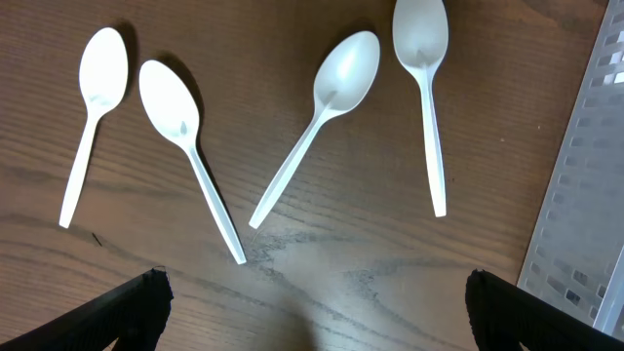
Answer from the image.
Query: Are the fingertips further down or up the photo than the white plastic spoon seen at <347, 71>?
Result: down
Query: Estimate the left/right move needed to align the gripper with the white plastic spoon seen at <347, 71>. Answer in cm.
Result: right: 2.4
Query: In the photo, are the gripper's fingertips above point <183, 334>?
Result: yes
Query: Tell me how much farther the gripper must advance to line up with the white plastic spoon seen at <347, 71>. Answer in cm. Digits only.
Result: 16.0
